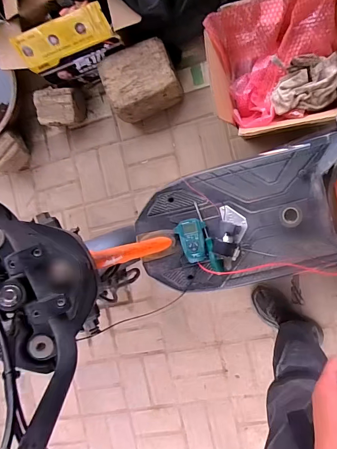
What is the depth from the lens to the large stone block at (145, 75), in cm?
109.8
